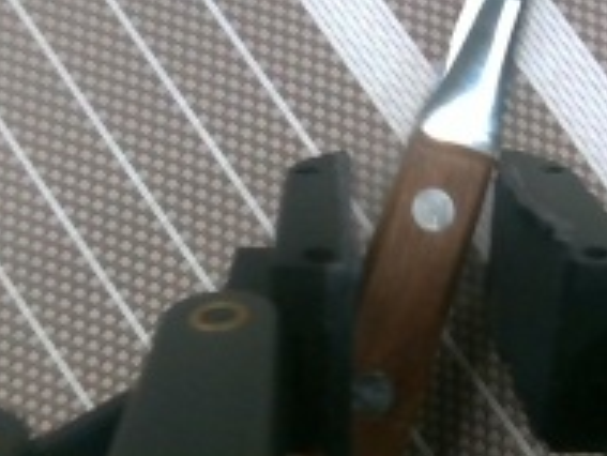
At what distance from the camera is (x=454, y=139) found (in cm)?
10.1

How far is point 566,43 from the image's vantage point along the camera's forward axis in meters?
0.113

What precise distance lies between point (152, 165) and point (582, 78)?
72 mm

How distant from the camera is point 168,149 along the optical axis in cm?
11.7

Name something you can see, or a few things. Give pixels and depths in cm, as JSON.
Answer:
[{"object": "brown wooden handle", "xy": [403, 313], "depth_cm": 9.7}, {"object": "striped mat", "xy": [17, 184], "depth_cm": 11.8}]

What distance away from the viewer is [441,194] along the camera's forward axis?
9.9 cm

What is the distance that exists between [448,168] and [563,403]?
0.123ft

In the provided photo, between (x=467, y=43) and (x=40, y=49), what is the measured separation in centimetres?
7.0

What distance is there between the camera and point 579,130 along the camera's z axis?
111mm

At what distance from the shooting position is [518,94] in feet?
0.371

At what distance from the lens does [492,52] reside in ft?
0.368

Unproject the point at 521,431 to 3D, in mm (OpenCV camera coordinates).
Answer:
(35, 32, 106)

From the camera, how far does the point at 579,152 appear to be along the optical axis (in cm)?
11.1

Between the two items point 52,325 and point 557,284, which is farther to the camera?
point 52,325

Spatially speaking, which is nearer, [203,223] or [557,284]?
[557,284]

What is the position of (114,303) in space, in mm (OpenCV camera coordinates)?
(-30, 12, 114)

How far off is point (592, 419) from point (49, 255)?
0.280 feet
